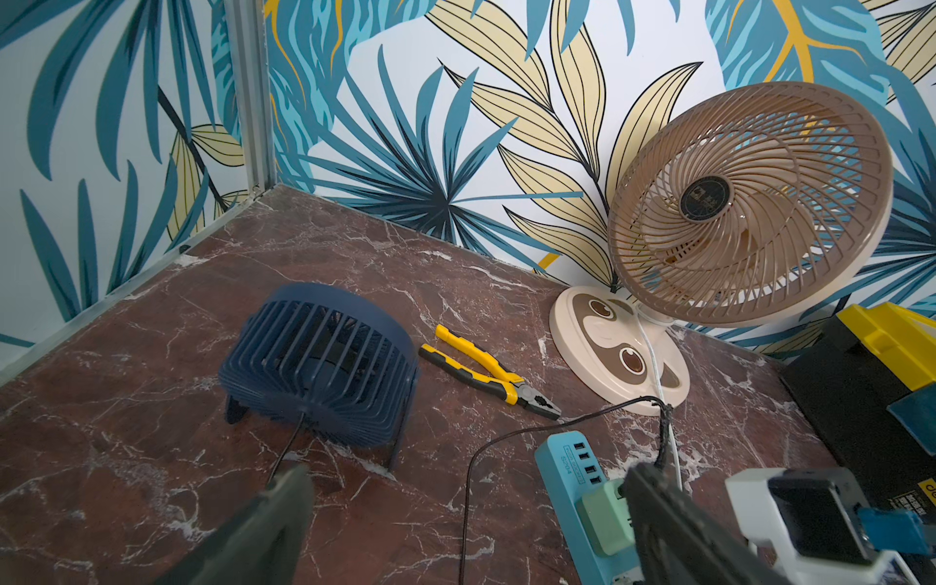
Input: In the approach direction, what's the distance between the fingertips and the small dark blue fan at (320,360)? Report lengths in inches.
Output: 4.0 in ahead.
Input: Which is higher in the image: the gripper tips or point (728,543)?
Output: The gripper tips are higher in the image.
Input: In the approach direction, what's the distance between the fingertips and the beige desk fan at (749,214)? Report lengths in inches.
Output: 10.2 in ahead.
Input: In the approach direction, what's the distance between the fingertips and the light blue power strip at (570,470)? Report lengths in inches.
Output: 5.8 in ahead.
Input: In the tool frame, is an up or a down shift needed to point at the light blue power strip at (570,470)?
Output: In gripper coordinates, the vertical direction toward the light blue power strip at (570,470) is down.
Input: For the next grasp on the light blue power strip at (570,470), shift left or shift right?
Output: It's right for the light blue power strip at (570,470).
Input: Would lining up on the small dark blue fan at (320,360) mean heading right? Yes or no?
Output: no
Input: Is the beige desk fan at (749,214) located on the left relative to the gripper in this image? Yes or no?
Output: no
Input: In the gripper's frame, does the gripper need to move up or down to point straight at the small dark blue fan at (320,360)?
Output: For pointing at the small dark blue fan at (320,360), the required vertical shift in gripper coordinates is down.
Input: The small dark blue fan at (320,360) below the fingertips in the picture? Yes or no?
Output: No.
